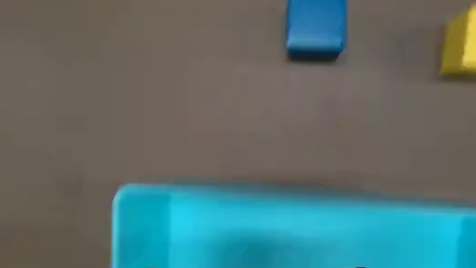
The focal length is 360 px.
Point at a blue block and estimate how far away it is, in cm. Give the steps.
Pixel: (316, 9)
Endpoints: (287, 23), (346, 23)
Apparent size = 346 − 287 = 59 px
Physical size ≈ 4.9 cm
Distance = focal length × physical size / apparent size = 360 × 4.9 / 59 = 29.9 cm
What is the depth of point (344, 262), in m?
0.36
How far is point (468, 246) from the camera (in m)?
0.35
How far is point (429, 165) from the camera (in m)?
0.35
